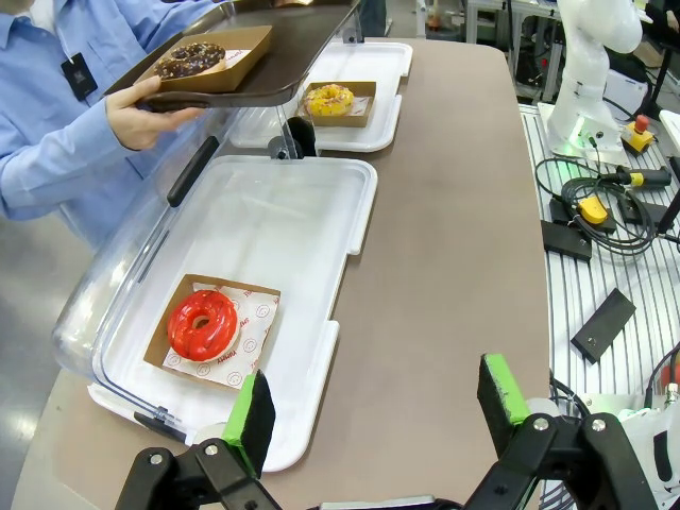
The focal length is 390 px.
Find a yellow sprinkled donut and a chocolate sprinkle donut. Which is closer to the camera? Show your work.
Yellow sprinkled donut: at (329, 100), depth: about 69.6 cm
Chocolate sprinkle donut: at (192, 58), depth: about 40.0 cm
Comparison: 40.0 < 69.6
Closer: chocolate sprinkle donut
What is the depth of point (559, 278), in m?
0.621
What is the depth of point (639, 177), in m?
0.684
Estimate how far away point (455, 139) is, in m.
0.644
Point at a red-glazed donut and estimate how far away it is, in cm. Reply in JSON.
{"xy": [204, 328], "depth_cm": 42.6}
